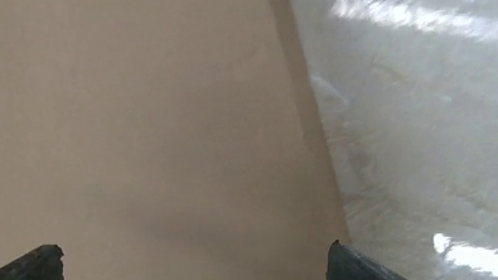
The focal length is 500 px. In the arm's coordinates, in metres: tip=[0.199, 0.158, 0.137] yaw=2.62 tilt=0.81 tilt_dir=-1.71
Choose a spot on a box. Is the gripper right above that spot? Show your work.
Box: at (101, 25)
Going straight down, the gripper lands at: (247, 215)
Error right in the picture ~ -0.064 m
Error up in the picture ~ 0.079 m
Picture right, in the arm's axes = (cos(yaw), sin(yaw)) = (cos(2.62), sin(2.62)) = (-0.867, 0.498)
Picture up, in the arm's axes = (-sin(yaw), cos(yaw)) = (-0.498, -0.867)
Move = error right * picture right + error up * picture up = -0.064 * (-0.867, 0.498) + 0.079 * (-0.498, -0.867) = (0.016, -0.100) m
New position = tip + move = (0.199, 0.158) + (0.016, -0.100) = (0.215, 0.058) m
Distance to move = sqrt(0.016**2 + (-0.100)**2) = 0.101 m
Lined up (within 0.02 m)? 0.101 >= 0.02, so no
